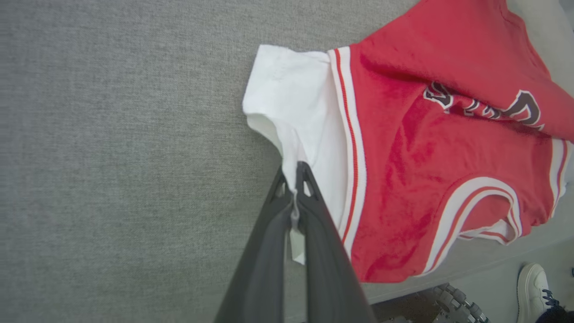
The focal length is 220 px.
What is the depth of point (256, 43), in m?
0.145
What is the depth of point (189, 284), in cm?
12.7
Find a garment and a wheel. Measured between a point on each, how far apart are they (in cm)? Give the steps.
Garment: at (417, 148), depth: about 17.1 cm
Wheel: at (453, 300), depth: about 39.9 cm
Offset in the image plane: about 35.8 cm
Depth offset = 39.9 - 17.1 = 22.8 cm
Straight-line distance = sqrt(offset in the image plane^2 + depth offset^2) = sqrt(35.8^2 + 22.8^2) = 42.4 cm
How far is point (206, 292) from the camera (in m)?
0.131
